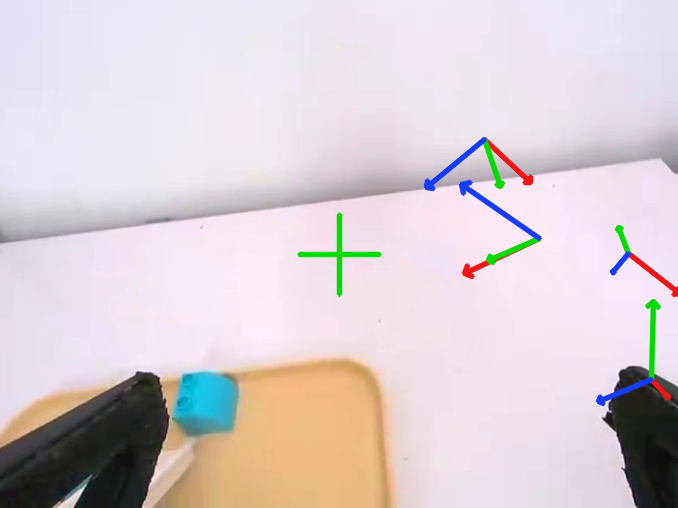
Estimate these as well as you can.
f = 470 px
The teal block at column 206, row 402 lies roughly 25.7 cm from the fingertips.
